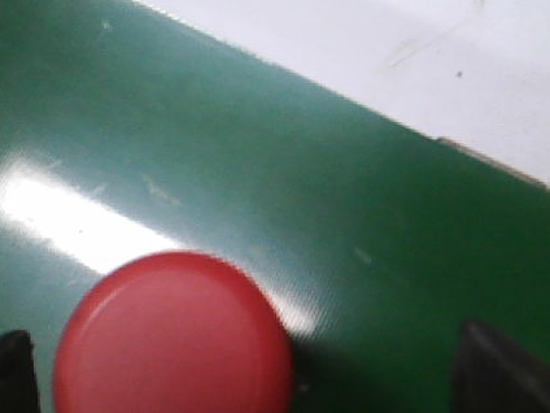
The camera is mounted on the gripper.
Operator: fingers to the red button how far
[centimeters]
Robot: about 2.0 centimetres
